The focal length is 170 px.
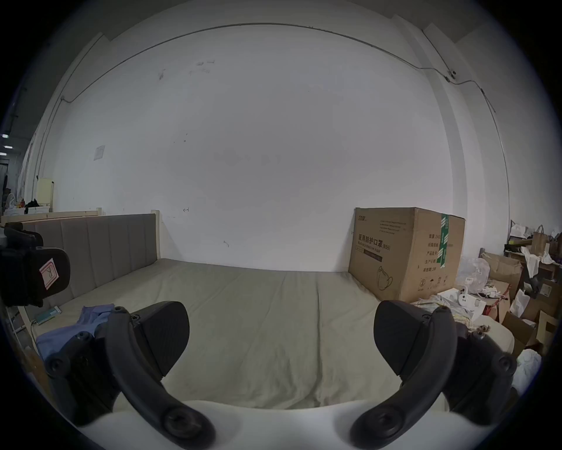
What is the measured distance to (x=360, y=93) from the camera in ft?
3.487

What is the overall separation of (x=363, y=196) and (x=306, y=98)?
0.902 m

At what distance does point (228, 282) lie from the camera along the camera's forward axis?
0.871 m

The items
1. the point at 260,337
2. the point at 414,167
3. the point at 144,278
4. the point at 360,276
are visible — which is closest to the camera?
the point at 260,337

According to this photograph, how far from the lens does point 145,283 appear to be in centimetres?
65.2

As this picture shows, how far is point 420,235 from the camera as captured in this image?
57.4 centimetres

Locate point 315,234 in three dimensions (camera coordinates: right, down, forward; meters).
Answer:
(0.249, 0.063, 1.166)

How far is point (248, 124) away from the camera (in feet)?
3.526

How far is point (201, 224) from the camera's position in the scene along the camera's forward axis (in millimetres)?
1114

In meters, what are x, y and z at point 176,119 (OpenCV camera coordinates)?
(-0.881, -0.886, 1.031)

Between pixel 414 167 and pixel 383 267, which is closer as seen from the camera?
pixel 383 267

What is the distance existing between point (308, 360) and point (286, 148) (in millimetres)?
1189

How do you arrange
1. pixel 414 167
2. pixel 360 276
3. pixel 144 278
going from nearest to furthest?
pixel 144 278 → pixel 360 276 → pixel 414 167

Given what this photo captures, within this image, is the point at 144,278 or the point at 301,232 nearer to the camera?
the point at 144,278

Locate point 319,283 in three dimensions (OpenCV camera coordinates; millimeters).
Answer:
(234, 352, 957)

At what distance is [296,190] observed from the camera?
113.4cm

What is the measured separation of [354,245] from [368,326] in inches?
27.59

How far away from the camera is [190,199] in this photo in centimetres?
109.6

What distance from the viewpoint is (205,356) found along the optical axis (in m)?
0.337

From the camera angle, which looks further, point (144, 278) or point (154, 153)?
point (154, 153)

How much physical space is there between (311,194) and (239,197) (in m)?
0.506

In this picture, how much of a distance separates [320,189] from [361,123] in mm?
695

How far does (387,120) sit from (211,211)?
5.410 ft
